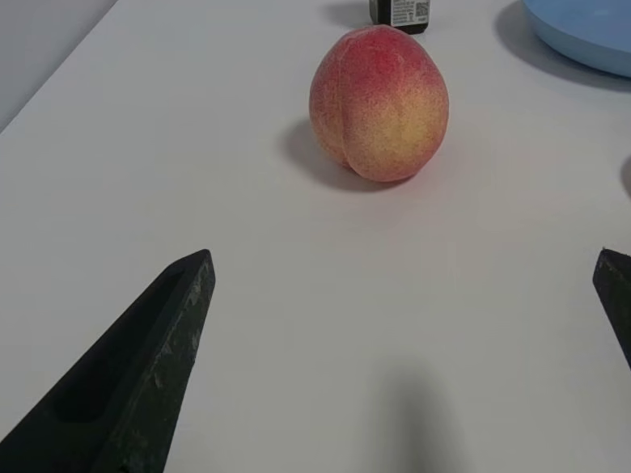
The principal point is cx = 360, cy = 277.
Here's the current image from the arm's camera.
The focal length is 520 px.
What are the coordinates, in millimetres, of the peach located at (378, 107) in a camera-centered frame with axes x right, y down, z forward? 8, -78, 240
